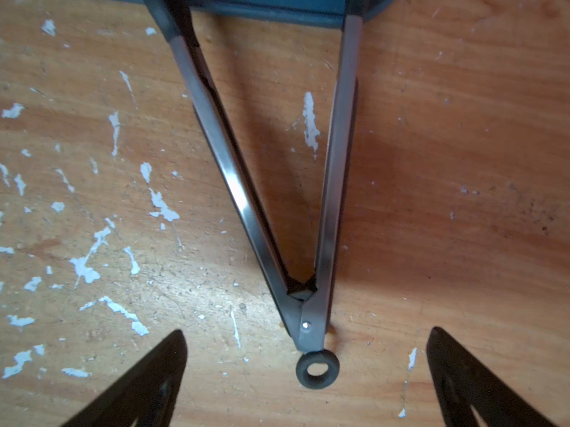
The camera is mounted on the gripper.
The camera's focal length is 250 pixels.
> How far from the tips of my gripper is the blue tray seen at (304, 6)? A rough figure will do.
14 centimeters
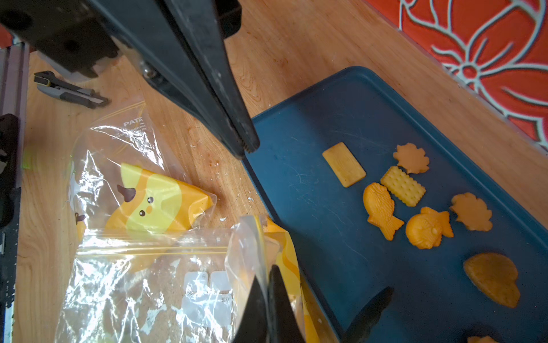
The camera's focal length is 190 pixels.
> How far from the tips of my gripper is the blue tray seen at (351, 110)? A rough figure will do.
29 centimeters
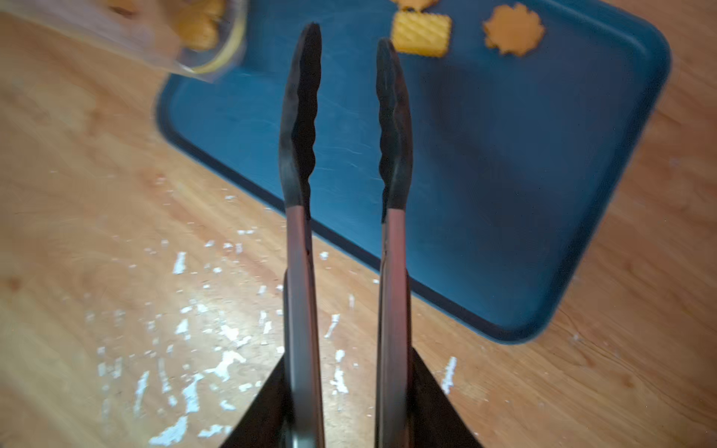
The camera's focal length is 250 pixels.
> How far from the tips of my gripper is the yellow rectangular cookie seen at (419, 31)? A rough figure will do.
24 centimeters
